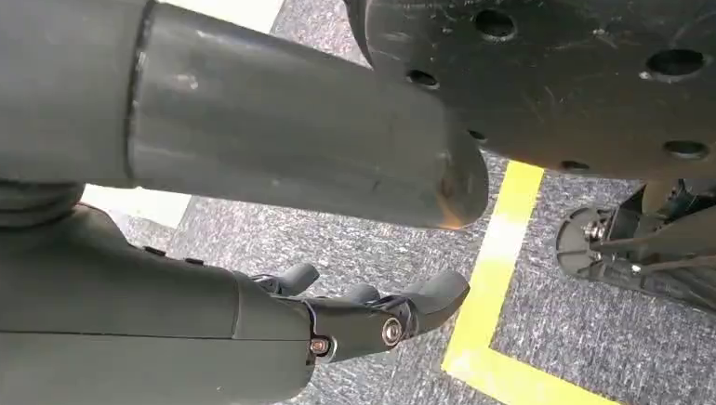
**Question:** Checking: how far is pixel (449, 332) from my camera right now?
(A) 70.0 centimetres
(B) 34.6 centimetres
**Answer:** A

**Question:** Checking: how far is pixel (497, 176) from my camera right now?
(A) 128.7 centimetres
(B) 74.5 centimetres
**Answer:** B

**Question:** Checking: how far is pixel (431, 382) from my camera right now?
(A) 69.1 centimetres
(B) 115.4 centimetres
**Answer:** A

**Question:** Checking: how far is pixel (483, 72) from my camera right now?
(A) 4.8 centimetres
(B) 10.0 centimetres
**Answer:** B

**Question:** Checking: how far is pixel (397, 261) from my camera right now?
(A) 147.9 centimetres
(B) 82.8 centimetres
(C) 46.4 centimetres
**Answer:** B

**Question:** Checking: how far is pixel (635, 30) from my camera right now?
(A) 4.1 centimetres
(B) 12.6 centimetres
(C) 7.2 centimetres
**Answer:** C

